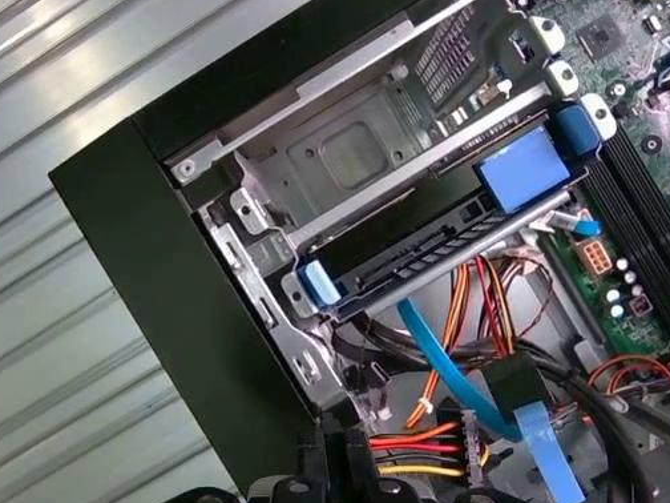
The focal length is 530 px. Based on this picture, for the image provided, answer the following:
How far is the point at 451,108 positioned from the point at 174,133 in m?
0.182

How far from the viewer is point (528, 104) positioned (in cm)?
19.4

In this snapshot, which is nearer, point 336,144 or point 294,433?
point 294,433

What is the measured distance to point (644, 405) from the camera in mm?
311

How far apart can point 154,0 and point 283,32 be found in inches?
8.80

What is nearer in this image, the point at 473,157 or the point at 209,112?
the point at 209,112

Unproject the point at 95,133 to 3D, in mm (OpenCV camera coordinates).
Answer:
(-165, -81, 349)

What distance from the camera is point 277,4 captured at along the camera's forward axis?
34.6 cm

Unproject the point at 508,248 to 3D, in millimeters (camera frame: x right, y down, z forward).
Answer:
(111, -2, 344)

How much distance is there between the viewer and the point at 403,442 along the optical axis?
17.1 cm

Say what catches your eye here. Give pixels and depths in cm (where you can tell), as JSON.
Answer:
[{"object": "flat blue cable", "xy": [447, 375]}, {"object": "disk", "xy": [422, 257], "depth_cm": 20.2}]

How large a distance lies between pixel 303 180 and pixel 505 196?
0.577 ft

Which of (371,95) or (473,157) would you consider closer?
(473,157)

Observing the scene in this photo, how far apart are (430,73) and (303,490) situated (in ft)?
0.839

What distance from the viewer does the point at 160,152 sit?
0.173 meters

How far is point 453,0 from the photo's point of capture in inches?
7.04

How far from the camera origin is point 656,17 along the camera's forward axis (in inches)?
12.91

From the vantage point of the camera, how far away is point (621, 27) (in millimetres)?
332
